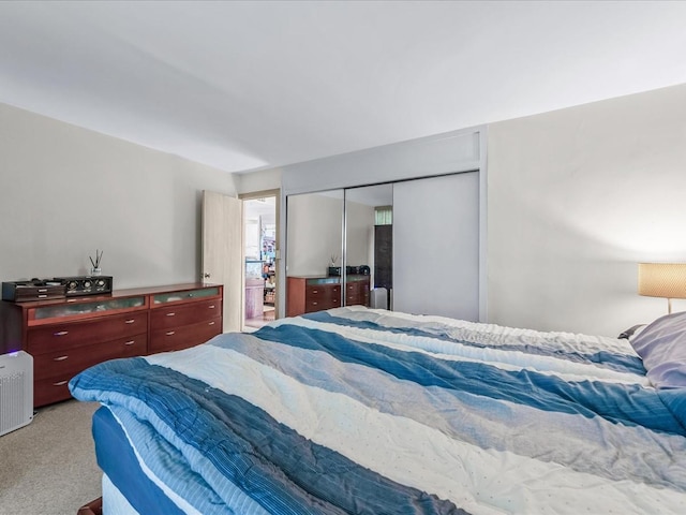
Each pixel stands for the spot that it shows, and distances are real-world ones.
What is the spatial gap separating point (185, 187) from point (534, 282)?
13.8ft

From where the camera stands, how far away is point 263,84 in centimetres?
232

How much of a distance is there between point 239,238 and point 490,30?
4.00 m

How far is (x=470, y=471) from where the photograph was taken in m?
0.74

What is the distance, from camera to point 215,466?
71 centimetres

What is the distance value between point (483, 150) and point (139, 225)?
386cm

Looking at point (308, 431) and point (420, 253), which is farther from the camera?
point (420, 253)

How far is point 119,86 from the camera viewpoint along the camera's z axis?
2336 mm

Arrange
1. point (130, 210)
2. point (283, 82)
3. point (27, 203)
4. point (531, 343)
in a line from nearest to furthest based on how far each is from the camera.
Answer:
point (531, 343) < point (283, 82) < point (27, 203) < point (130, 210)

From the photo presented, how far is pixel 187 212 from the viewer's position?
4168 millimetres

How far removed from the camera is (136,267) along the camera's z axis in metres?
3.62

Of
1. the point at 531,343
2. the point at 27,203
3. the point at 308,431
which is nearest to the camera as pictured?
the point at 308,431

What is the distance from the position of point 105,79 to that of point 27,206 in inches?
57.4

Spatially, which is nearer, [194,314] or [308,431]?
[308,431]

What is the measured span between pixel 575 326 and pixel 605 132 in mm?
1603

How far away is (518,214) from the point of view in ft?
9.45

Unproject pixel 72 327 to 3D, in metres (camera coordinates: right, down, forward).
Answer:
(-2.24, 0.58, 2.58)

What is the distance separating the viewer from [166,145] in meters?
3.62

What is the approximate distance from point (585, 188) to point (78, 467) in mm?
4038

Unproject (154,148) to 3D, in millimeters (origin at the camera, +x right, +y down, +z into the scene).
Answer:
(-2262, -1308, 3744)

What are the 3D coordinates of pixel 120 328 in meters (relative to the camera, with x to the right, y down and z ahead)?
(-2.08, 0.67, 2.91)

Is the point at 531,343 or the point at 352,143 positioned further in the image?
the point at 352,143

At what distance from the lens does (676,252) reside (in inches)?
90.1
